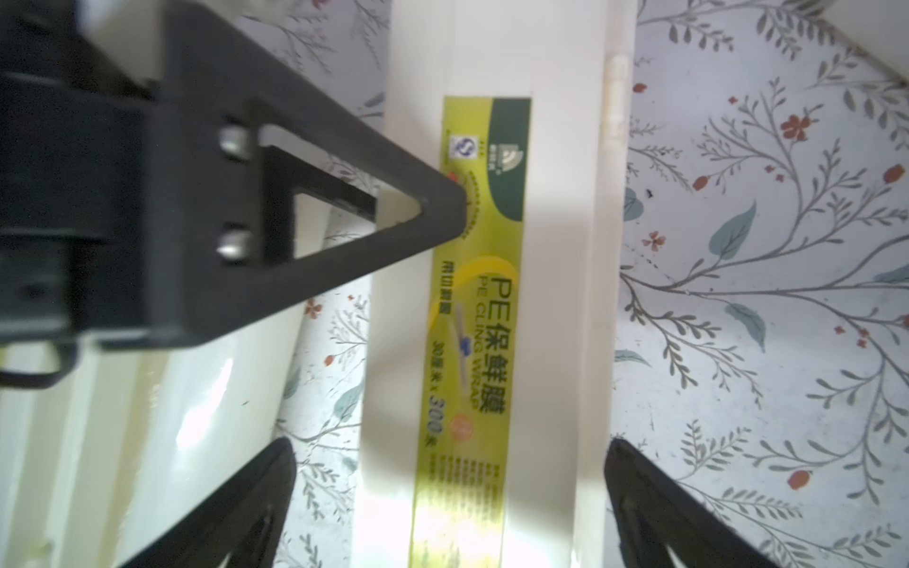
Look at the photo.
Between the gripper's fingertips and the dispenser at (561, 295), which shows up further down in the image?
The gripper's fingertips are further down in the image.
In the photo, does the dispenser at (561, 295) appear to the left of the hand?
No.
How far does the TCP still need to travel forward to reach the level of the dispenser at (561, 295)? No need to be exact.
About 3 centimeters along the axis.
